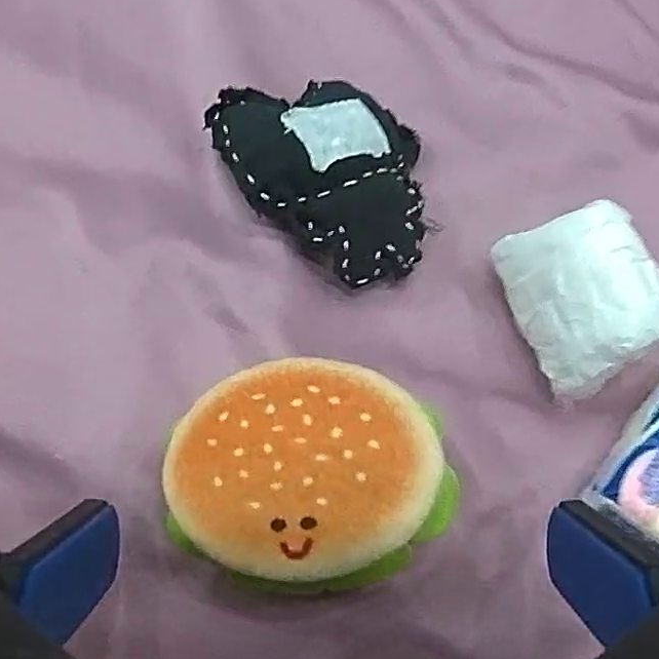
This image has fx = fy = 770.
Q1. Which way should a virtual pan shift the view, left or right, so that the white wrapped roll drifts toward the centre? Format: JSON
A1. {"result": "right"}

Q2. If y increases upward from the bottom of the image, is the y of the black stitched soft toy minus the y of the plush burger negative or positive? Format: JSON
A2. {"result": "positive"}

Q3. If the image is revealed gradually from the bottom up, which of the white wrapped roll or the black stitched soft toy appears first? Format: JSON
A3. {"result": "the white wrapped roll"}

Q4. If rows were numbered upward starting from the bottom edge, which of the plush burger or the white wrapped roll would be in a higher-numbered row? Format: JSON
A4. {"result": "the white wrapped roll"}

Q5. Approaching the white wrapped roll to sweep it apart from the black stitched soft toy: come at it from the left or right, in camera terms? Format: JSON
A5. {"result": "left"}

